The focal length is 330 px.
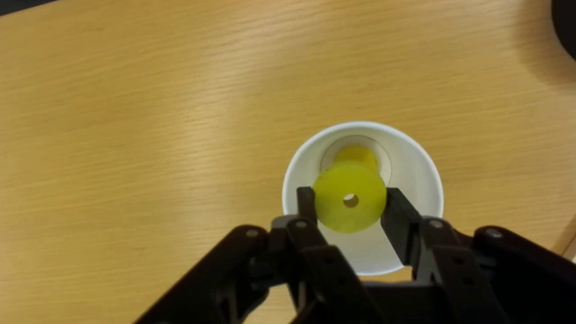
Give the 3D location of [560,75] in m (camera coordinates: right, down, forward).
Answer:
(0.208, -0.068, 0.253)

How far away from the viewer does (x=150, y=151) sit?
0.327 meters

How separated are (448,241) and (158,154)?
0.283m

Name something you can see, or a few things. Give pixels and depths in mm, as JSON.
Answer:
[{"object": "yellow token", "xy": [335, 194], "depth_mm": 163}]

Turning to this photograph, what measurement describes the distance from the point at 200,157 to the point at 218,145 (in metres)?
0.022

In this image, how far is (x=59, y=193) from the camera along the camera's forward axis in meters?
0.356

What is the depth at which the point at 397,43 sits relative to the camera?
27.1 cm

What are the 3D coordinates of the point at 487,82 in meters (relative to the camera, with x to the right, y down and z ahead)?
(0.157, -0.065, 0.263)

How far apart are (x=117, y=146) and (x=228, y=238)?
268 mm

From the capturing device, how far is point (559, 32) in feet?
0.809

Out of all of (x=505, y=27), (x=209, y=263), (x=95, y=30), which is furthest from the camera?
(x=95, y=30)

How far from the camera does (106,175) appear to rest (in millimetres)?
341

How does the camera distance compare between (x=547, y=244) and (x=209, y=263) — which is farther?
(x=547, y=244)

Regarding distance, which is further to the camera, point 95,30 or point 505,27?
point 95,30

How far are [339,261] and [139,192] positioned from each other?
0.293 metres

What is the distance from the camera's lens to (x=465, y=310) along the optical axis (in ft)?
0.248

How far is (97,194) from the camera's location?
0.346m

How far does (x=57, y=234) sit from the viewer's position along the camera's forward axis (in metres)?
0.364
